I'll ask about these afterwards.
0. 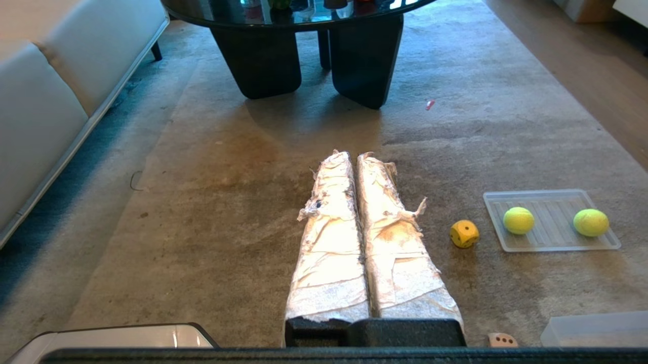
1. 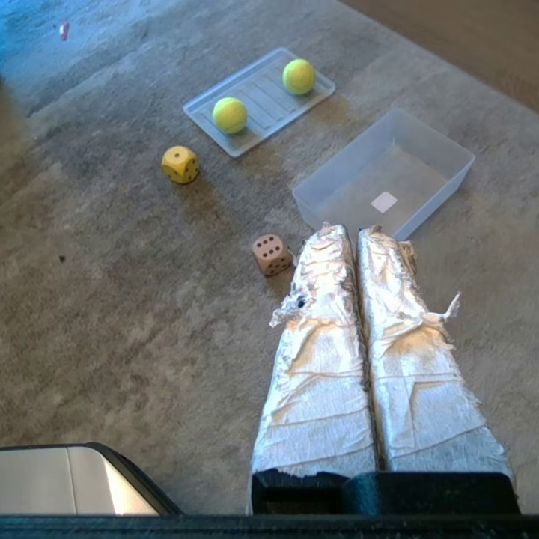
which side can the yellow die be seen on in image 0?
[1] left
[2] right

[2] right

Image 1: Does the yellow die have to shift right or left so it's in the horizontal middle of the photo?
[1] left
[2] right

[2] right

